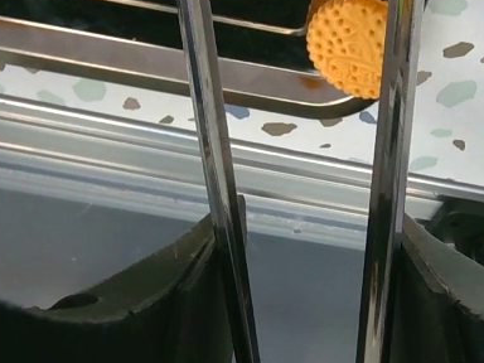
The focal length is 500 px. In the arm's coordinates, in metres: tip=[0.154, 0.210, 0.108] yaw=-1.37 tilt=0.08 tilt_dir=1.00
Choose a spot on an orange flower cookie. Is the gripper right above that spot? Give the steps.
Orange flower cookie: pixel (347, 28)
Where the gripper would land: (323, 38)
Error right in the image: about 0.009 m
Error up in the image: about 0.006 m
Image right, in the arm's axes = (cos(yaw), sin(yaw)) = (cos(-1.37), sin(-1.37)) = (0.199, -0.980)
Image up, in the arm's axes = (-sin(yaw), cos(yaw)) = (0.980, 0.199)
Move = error right * image right + error up * image up = 0.009 * (0.199, -0.980) + 0.006 * (0.980, 0.199) = (0.008, -0.008) m
Goal = tip + move = (0.154, 0.210) + (0.008, -0.008) = (0.162, 0.202) m
Length of the move = sqrt(0.008^2 + (-0.008)^2) = 0.011 m
Lined up (within 0.02 m)? 0.011 < 0.02, so yes
